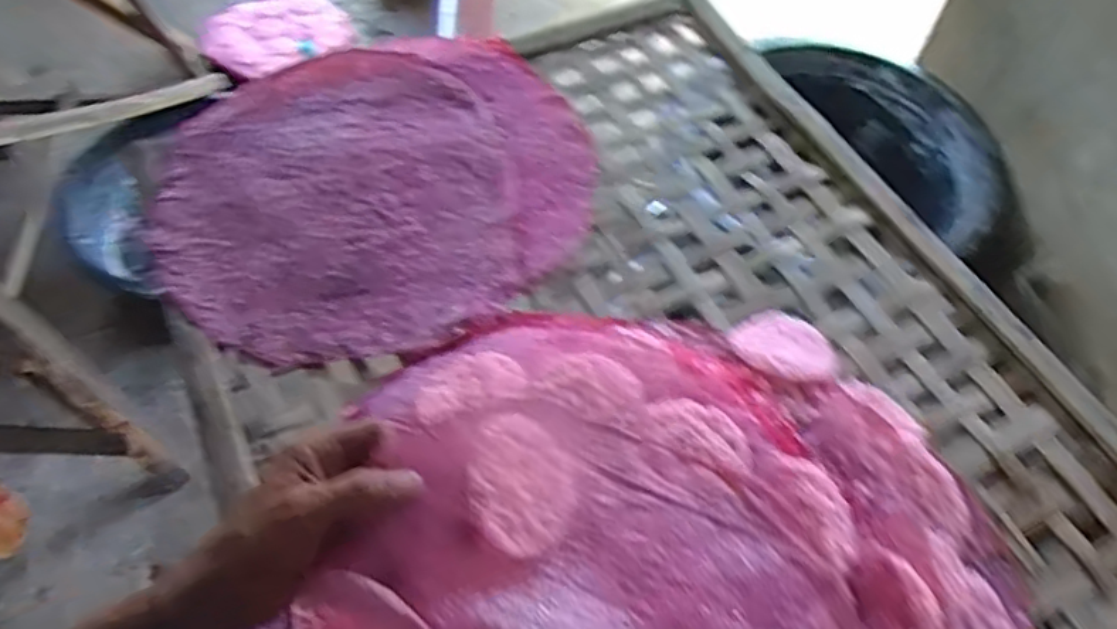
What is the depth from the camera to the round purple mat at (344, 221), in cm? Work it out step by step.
Opposite edges: (152, 203), (591, 203)
Real size parallel to the image plane ≈ 39.4 cm
Apparent size = 591 - 152 = 439 px
Focal length ≈ 820 px
Depth = focal length · real size / apparent size = 820 · 39.4 / 439 = 73.6 cm
